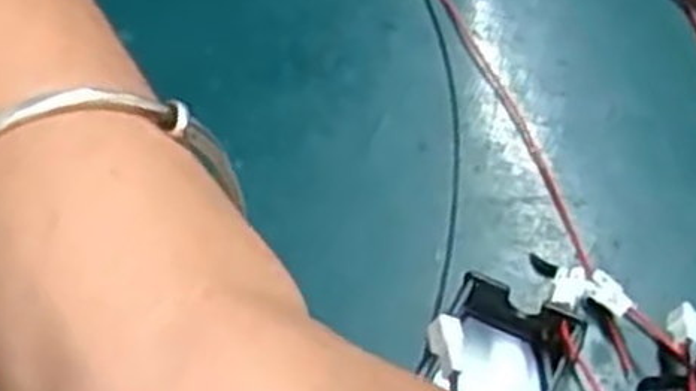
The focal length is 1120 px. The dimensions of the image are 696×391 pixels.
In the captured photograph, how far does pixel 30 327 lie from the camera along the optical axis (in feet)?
0.531

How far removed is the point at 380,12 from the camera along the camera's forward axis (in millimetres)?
333

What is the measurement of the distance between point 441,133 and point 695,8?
0.293 feet

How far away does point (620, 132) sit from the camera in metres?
0.305

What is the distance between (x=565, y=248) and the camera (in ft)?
0.916

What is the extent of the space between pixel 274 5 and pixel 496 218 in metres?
0.098

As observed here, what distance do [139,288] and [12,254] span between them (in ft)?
0.073

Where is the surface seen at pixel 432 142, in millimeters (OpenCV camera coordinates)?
(23, -14, 302)

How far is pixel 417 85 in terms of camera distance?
31.4 centimetres

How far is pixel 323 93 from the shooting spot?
0.314m

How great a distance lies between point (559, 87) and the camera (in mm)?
317

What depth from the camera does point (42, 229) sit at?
0.555 ft

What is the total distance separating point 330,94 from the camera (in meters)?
0.313

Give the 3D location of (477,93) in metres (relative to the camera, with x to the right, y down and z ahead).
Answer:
(0.036, -0.029, 0.312)

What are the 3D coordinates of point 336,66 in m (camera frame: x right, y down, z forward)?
(-0.003, -0.037, 0.317)
